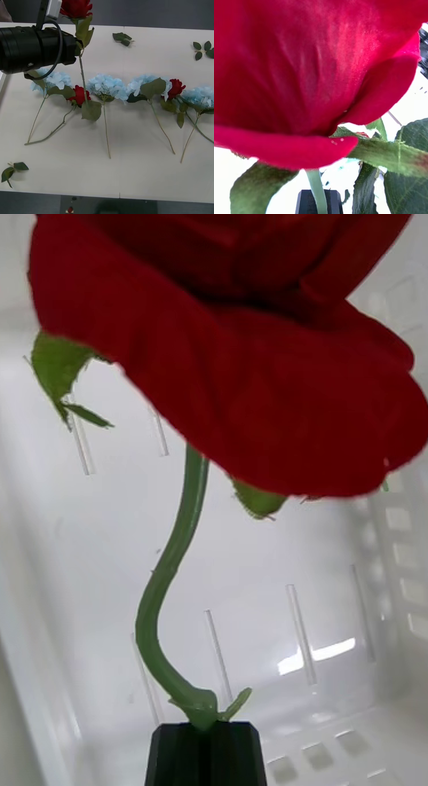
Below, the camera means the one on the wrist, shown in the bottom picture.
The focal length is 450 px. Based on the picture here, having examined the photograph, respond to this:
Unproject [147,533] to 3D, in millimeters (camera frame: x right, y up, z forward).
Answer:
(-42, -22, 282)

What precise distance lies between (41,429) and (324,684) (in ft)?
0.826

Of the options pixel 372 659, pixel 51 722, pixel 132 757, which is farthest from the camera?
pixel 372 659

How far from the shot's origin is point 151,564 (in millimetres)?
282

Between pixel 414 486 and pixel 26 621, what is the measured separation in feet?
0.786

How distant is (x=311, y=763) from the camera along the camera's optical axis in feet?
0.937

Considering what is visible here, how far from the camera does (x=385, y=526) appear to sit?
30.4 centimetres

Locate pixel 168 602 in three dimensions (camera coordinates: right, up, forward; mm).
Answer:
(-29, -66, 285)

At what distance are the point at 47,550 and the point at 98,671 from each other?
0.083m

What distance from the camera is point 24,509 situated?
0.267 m

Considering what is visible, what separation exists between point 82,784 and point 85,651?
0.255 ft

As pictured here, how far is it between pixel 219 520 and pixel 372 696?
0.548ft

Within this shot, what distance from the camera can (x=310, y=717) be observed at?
0.308 meters

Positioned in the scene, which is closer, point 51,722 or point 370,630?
point 51,722

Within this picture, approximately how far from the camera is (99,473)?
0.904ft

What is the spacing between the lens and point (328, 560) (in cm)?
30.9

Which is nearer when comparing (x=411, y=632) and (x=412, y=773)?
(x=412, y=773)

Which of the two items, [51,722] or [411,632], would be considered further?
[411,632]

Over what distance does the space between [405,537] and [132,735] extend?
21.6cm

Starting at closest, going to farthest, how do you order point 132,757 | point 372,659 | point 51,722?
point 51,722
point 132,757
point 372,659

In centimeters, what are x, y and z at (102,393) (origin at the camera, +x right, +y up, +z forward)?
(-6.9, 6.5, 27.6)

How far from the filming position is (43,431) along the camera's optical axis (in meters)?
0.269

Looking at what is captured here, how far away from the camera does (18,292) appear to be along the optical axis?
268mm
